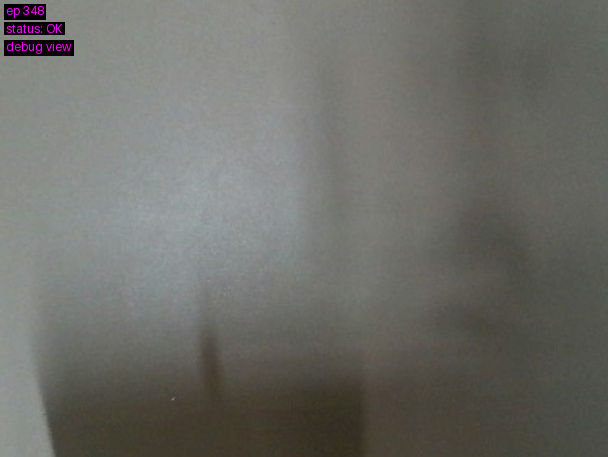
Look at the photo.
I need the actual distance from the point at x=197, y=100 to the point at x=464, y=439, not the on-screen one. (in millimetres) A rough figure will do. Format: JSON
{"result_mm": 230}
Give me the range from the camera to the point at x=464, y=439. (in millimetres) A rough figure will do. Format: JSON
{"result_mm": 338}
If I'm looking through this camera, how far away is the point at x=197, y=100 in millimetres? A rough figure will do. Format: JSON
{"result_mm": 321}
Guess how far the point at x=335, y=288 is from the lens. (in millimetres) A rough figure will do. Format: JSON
{"result_mm": 330}
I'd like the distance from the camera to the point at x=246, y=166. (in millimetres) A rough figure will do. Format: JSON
{"result_mm": 324}
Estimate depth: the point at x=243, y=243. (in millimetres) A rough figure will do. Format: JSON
{"result_mm": 330}
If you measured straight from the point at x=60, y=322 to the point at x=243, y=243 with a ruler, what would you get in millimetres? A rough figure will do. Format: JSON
{"result_mm": 109}
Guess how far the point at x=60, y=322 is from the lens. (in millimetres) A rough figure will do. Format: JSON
{"result_mm": 344}
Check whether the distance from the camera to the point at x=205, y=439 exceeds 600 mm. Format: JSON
{"result": false}
